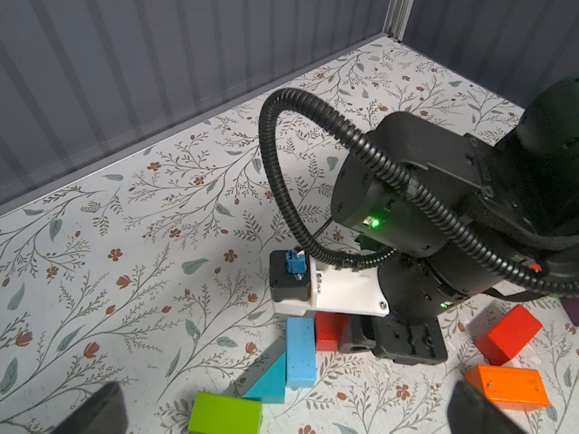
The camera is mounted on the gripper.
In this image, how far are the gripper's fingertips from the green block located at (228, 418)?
22.6 centimeters

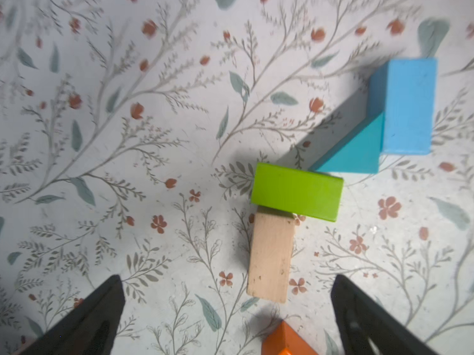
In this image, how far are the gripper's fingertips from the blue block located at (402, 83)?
15.5 centimeters

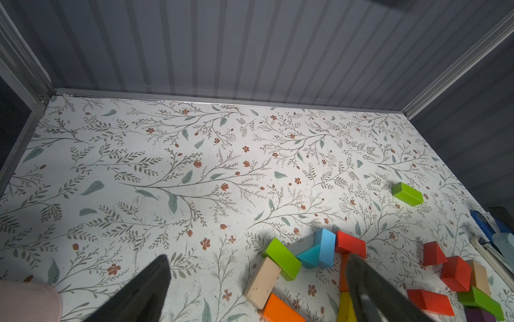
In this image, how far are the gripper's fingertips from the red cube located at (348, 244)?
31.3 centimeters

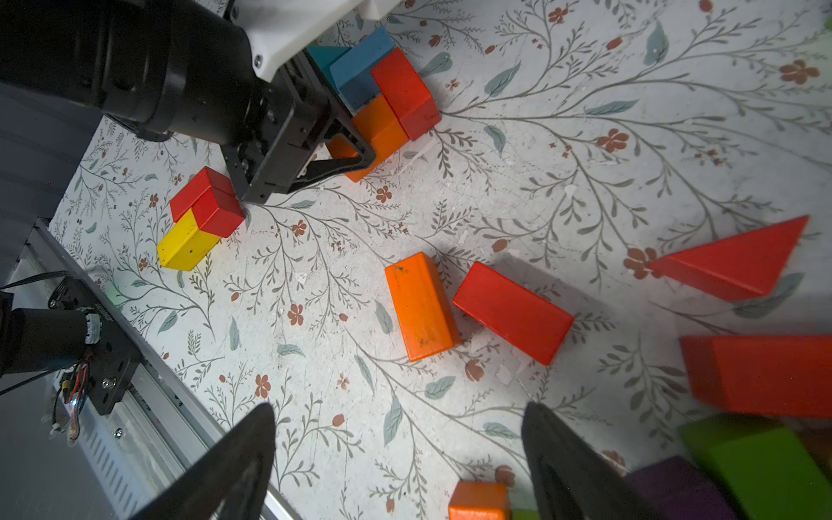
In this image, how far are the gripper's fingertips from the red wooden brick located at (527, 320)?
9.6 centimeters

